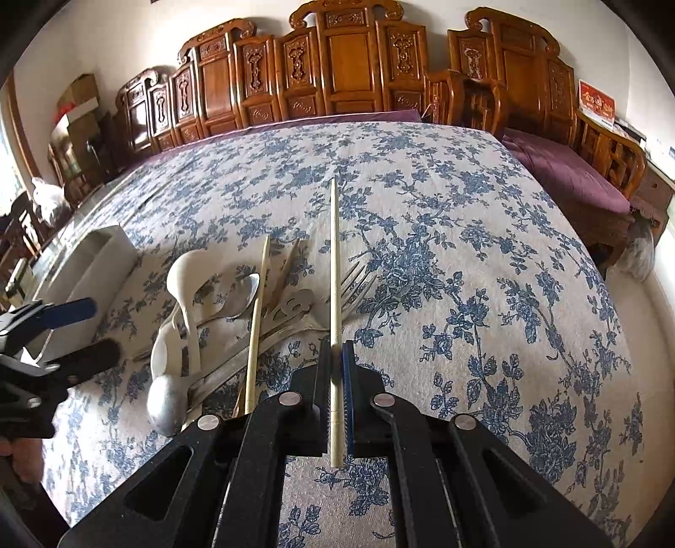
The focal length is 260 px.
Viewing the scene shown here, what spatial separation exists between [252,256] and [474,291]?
7.78 inches

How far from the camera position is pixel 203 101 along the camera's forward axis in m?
1.026

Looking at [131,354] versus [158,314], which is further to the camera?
[158,314]

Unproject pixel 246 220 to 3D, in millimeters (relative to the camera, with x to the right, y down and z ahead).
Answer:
(-103, -74, 281)

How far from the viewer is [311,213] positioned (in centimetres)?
27.3

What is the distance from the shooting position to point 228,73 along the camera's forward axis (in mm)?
922

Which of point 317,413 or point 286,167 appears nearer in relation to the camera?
point 317,413

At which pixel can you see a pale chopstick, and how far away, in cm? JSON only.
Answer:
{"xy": [335, 270], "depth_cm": 17.5}

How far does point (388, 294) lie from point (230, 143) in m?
0.581

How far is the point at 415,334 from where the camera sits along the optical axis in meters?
0.167

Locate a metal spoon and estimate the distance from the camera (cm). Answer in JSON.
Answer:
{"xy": [240, 295], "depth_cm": 20.4}

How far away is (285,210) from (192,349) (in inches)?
7.11

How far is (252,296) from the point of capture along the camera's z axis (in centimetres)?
19.6

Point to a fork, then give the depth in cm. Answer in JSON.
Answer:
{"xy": [358, 278], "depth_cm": 20.5}

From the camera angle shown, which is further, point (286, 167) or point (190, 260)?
point (286, 167)

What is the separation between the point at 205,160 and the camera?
479 mm

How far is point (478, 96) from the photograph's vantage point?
55.3 centimetres

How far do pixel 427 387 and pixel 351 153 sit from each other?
14.13 inches

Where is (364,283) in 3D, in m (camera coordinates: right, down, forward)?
(0.022, -0.001, 0.201)

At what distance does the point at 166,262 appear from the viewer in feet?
0.833
